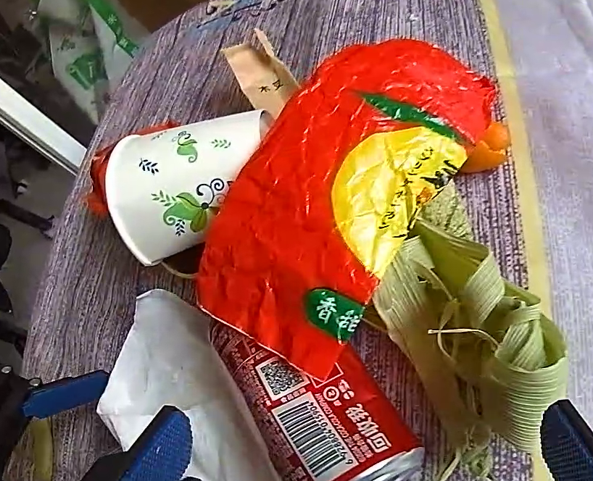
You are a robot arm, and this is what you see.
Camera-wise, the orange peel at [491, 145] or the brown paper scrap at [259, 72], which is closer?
The orange peel
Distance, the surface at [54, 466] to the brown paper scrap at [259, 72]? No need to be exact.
33 cm
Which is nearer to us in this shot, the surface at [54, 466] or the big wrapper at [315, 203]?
The big wrapper at [315, 203]
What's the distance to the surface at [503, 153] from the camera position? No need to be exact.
20 cm
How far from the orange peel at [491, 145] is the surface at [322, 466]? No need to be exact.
17 cm
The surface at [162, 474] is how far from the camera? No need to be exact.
9 cm
